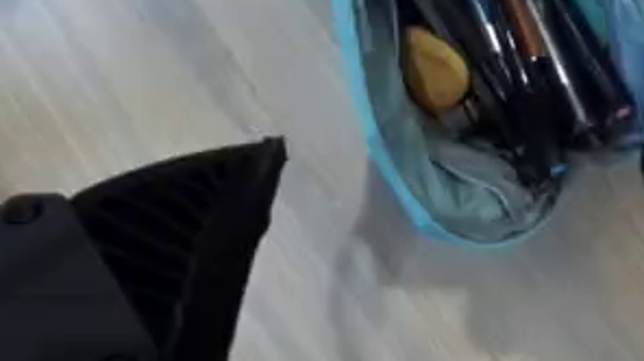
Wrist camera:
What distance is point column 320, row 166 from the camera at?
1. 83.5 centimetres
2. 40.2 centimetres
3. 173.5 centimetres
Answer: 2.
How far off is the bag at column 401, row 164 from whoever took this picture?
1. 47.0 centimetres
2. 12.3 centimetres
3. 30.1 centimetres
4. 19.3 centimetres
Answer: 3.
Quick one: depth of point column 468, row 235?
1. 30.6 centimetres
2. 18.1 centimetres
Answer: 1.
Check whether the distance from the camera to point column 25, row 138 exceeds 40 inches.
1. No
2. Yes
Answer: 1.
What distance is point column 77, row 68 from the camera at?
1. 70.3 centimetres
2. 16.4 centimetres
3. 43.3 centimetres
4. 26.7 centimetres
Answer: 3.
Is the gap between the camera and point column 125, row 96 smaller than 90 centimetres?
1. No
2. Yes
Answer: 2.
